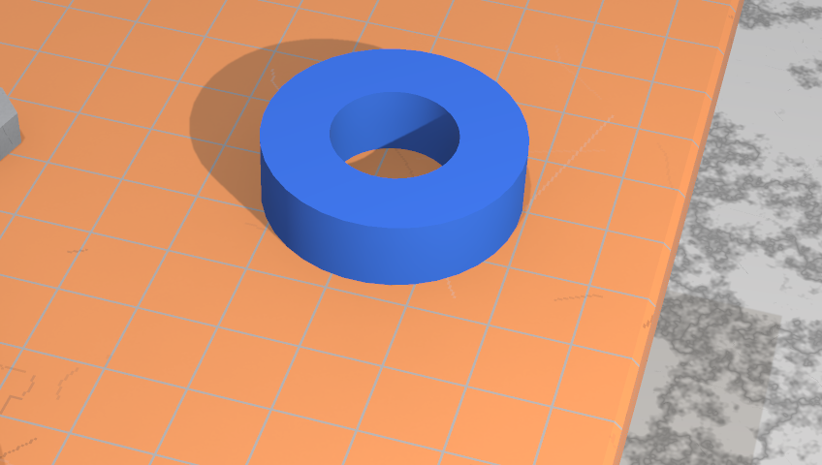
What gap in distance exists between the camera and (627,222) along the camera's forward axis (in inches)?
19.20

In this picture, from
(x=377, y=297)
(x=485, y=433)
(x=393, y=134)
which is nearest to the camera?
(x=485, y=433)

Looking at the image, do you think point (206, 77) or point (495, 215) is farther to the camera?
point (206, 77)

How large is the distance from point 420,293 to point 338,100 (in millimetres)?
55

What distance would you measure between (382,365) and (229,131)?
8.9 centimetres

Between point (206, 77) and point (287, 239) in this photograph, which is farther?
point (206, 77)

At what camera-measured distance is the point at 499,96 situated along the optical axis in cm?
49.1

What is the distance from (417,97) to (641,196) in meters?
0.062

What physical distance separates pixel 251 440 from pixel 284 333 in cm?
3.3

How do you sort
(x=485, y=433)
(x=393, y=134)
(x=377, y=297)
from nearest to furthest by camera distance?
(x=485, y=433) < (x=377, y=297) < (x=393, y=134)

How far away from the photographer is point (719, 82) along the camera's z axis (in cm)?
55.3

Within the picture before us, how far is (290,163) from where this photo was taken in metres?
0.470

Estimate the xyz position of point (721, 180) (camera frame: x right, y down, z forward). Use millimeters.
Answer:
(273, -46, 1723)

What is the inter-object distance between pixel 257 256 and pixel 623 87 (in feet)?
0.380

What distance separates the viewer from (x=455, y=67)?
498 millimetres

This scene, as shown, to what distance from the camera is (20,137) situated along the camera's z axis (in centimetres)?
50.2

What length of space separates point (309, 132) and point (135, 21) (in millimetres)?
84

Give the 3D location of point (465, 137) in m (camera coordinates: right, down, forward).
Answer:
(0.013, -0.023, 0.480)

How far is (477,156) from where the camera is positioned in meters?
0.475

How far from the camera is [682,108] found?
52.0 cm

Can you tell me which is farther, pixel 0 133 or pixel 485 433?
pixel 0 133

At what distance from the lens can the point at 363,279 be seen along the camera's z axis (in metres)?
0.469

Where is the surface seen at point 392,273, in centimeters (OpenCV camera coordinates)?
(-0.4, 1.0, 46.6)
